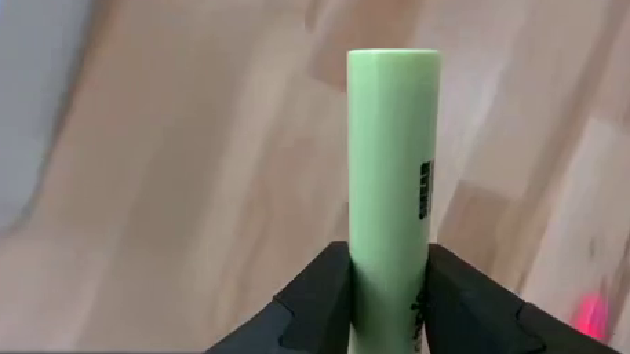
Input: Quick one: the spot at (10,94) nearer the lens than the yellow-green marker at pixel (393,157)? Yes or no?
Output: no
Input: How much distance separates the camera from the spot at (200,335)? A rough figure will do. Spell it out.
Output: two hundred two millimetres
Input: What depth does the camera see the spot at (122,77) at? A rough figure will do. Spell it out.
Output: two hundred seventeen millimetres
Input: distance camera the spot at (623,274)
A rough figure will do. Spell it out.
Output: one hundred eighty-three millimetres
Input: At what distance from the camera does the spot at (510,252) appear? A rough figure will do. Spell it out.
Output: one hundred ninety millimetres
